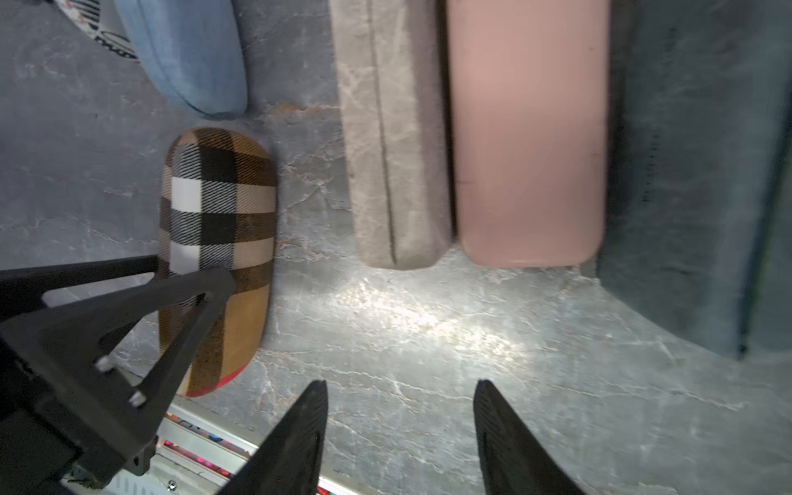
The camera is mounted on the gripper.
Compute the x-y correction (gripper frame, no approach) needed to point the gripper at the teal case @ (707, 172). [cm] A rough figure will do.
11 right and 6 up
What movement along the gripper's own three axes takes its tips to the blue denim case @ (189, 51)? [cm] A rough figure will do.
11 left, 10 up and 10 forward
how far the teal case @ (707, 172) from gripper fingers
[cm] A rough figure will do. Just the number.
13
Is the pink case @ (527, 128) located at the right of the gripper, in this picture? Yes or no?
yes
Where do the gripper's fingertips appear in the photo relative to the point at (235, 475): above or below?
above
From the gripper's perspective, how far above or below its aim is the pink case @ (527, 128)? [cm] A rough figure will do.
7 up
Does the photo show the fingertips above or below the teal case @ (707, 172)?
below
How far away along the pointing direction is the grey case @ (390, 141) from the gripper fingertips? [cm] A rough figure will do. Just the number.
5
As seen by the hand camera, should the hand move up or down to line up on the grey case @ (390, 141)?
up
